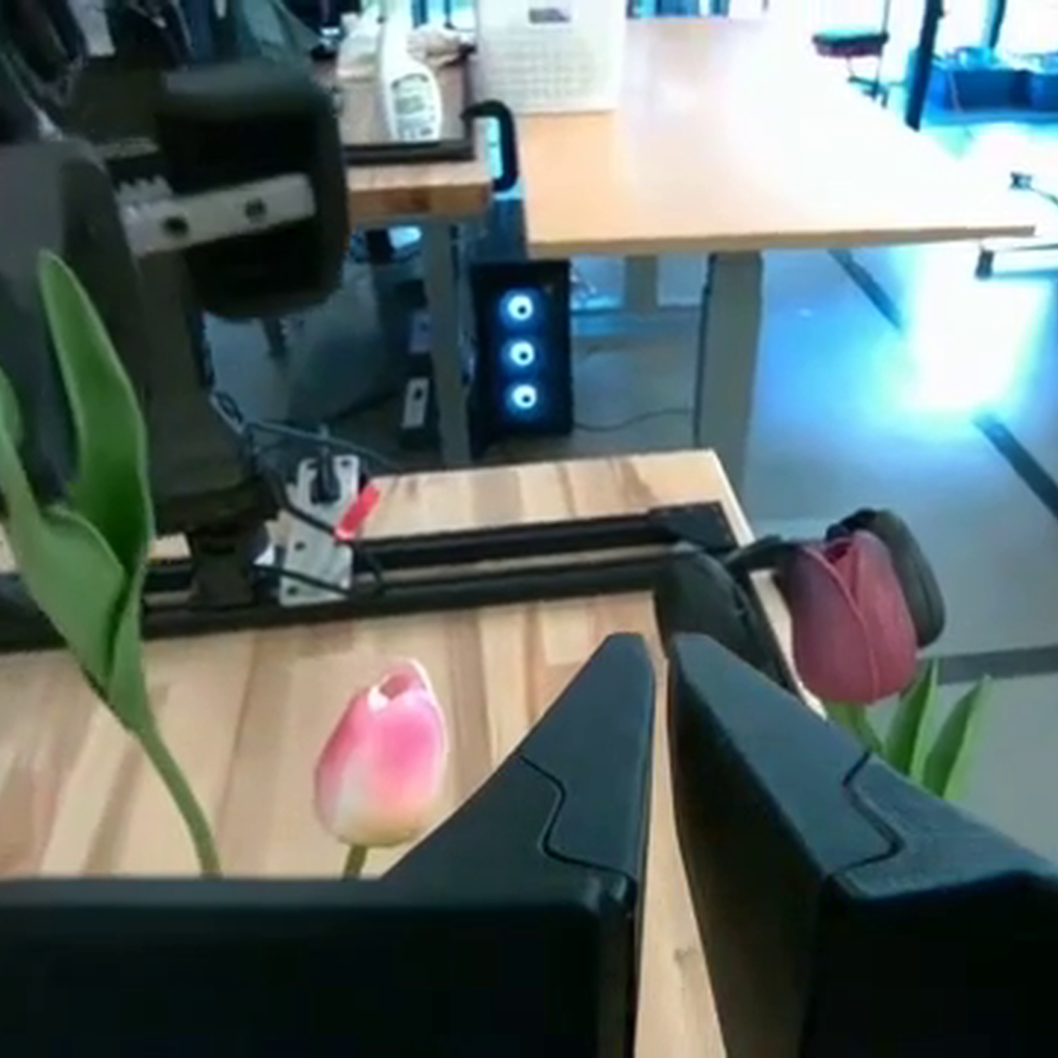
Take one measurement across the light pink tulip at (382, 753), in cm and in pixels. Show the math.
Actual size ≈ 2.9 cm
Edges: (331, 738), (444, 772)
Size in the image = √((444 − 331)² + (772 − 738)²) = 118 px
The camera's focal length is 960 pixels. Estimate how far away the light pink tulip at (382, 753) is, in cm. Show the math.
Depth = focal length × actual size / size in the image = 960 × 2.9 / 118 = 23.6 cm
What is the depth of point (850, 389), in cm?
267.4
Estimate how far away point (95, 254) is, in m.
0.204
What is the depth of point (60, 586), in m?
0.172
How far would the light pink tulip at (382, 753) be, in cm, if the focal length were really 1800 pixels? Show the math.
Depth = focal length × actual size / size in the image = 1800 × 2.9 / 118 = 44.2 cm
